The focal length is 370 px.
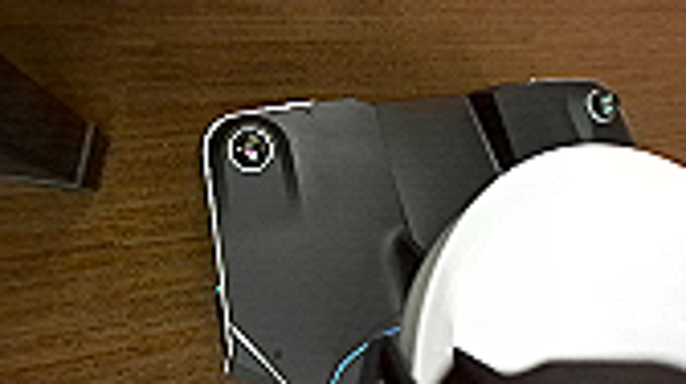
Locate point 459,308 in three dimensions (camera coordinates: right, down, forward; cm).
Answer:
(4.1, 4.1, 13.2)

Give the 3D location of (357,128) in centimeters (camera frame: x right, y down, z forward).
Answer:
(1.9, -8.5, 49.6)

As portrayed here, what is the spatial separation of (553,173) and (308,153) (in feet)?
1.182

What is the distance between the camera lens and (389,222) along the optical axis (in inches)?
18.22

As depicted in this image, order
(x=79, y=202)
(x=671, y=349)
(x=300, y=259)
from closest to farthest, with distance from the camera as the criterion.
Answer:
(x=671, y=349) < (x=300, y=259) < (x=79, y=202)

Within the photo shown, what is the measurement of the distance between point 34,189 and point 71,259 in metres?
0.164

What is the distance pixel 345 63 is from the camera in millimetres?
626

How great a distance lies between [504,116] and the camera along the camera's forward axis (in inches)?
21.66

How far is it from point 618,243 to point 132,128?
581mm

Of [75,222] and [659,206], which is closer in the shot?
[659,206]

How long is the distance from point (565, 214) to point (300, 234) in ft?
1.085

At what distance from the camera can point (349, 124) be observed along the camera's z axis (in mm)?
496

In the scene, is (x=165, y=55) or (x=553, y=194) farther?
(x=165, y=55)

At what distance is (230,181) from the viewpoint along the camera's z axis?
17.31 inches

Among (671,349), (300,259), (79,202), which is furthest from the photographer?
(79,202)

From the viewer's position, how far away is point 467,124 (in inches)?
22.95

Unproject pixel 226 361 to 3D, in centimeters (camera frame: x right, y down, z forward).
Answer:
(-13.5, 19.7, 43.0)

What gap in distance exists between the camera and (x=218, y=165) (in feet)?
1.456

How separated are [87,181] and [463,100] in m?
0.600

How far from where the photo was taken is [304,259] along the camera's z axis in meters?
0.431

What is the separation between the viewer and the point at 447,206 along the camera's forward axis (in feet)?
1.710

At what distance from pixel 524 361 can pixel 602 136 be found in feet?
1.885

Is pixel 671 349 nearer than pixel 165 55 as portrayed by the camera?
Yes
